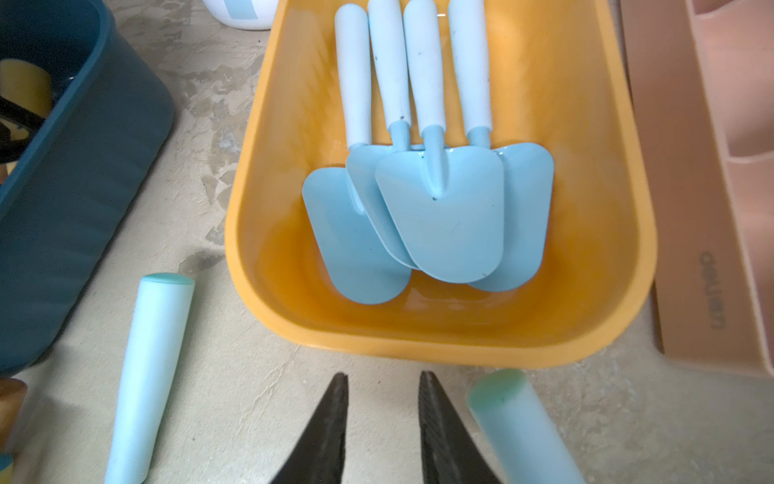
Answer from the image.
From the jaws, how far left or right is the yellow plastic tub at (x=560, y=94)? right by 3.9 inches
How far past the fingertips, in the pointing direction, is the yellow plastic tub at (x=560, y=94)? approx. 4.3 inches
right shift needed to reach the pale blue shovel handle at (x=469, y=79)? yes
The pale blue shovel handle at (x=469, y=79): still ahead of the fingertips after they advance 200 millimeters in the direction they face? no
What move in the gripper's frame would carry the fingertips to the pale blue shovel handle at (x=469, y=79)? right by 2.2 inches / up by 3.8 inches / forward by 5.6 inches
